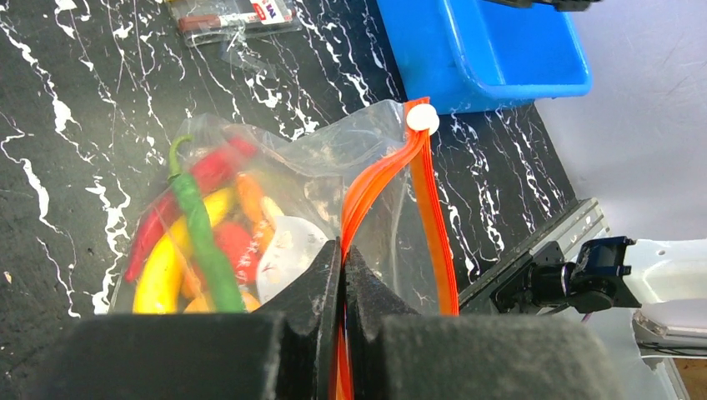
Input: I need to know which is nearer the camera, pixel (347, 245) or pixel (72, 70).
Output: Pixel (347, 245)
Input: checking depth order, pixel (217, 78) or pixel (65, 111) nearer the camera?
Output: Pixel (65, 111)
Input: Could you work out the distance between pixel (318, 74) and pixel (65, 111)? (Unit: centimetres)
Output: 26.0 cm
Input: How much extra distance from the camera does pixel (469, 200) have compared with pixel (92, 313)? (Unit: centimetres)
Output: 25.5 cm
